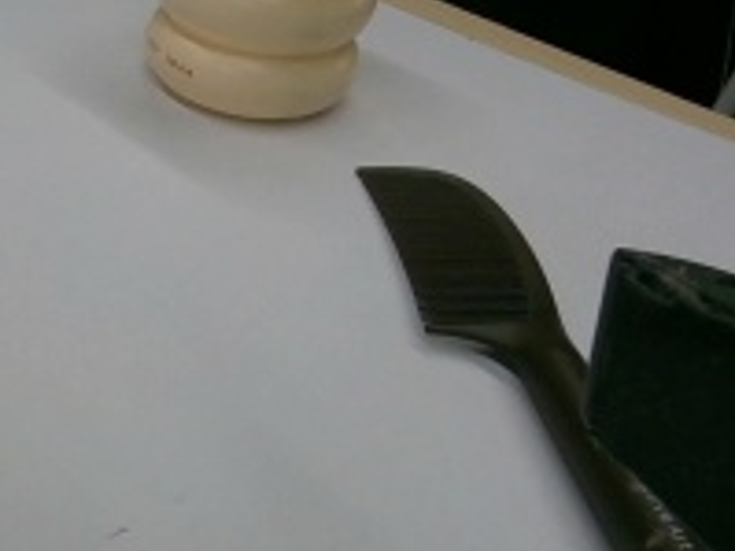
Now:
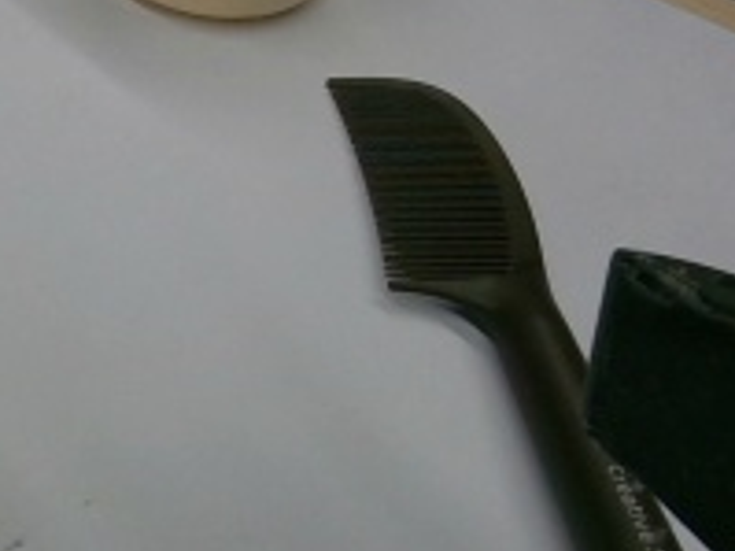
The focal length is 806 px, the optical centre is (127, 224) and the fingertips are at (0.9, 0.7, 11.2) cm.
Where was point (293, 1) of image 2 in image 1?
[322, 106]
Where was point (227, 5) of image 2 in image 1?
[265, 108]
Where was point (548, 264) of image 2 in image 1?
[561, 310]
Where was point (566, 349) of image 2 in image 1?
[579, 370]
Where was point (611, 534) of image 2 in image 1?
[638, 529]
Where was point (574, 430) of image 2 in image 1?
[593, 444]
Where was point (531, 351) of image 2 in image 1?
[551, 378]
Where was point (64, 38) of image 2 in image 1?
[126, 134]
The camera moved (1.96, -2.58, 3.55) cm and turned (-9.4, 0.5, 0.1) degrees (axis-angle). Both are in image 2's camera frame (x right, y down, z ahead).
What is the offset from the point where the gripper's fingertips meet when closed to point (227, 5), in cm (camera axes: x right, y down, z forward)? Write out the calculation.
In image 1: (265, 108)
Lens distortion: small
Corrected for the turn = (265, 108) rotated by (9.4, -0.5, -0.1) degrees = (263, -31)
Shift in x = 263 - 227 = 36 px
Pixels from centre = 263 - 127 = 136 px
Depth = (focal length × move right - pixels from centre × move ahead) / shift = (806 × 1.96 - 136 × 3.55) / 36 = (1579.76 - 482.8) / 36 = 1096.96 / 36 = 30.5 cm
Right of the camera = (x - centre x) × depth / focal length = (227 - 127) × 30.5 / 806 = 3.8 cm
Down from the camera = (y - centre y) × depth / focal length = (5 - 224) × 30.5 / 806 = -8.3 cm
From the fingertips = (right, down, depth) - fingertips = (3.8, -8.3, 30.5) - (0.9, 0.7, 11.2) = (2.9, -9.0, 19.3) cm
If I closed now, would that point be between the fingertips? no
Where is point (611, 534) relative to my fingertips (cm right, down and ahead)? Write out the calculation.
In image 1: (638, 529)
Lens distortion: small
Corrected for the turn = (638, 529) rotated by (9.4, -0.5, -0.1) degrees = (605, 383)
Shift in y = 383 - 534 = -151 px
Pixels from centre = 383 - 224 = 159 px
Depth = (focal length × move down - pixels from centre × move ahead) / shift = (806 × (-2.58) - 159 × 3.55) / (-151) = (-2079.48 - 564.45) / (-151) = -2643.93 / (-151) = 17.5 cm
Right of the camera = (x - centre x) × depth / focal length = (611 - 127) × 17.5 / 806 = 10.5 cm
Down from the camera = (y - centre y) × depth / focal length = (534 - 224) × 17.5 / 806 = 6.7 cm
From the fingertips = (right, down, depth) - fingertips = (10.5, 6.7, 17.5) - (0.9, 0.7, 11.2) = (9.6, 6.0, 6.3) cm
If I closed now, would that point be between the fingertips? no
